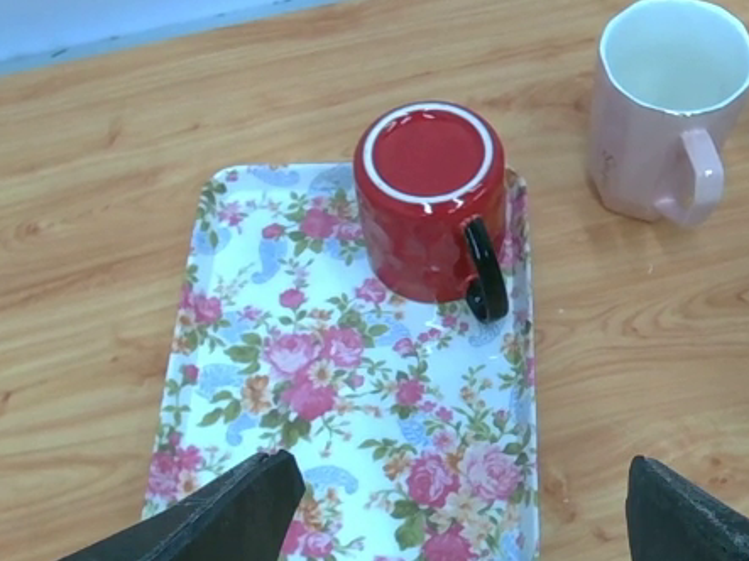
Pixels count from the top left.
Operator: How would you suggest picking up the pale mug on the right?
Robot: Gently, by its handle
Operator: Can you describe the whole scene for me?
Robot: A white tray with a pattern of pink flowers and green leaves lies on a wooden surface, with a red mug upside down near its far edge. A pale pink mug stands upright on the wood to the right. Two dark gripper fingers reach in from the bottom of the view.
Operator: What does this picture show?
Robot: It shows an upside-down red mug on a flowery tray and an upright pale pink mug beside it on a wooden surface, seen from above a gripper.
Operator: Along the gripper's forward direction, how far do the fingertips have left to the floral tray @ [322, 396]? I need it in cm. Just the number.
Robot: 18.5
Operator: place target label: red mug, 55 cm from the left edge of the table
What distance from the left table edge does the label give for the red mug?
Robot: 55 cm
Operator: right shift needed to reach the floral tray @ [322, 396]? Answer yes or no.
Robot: No
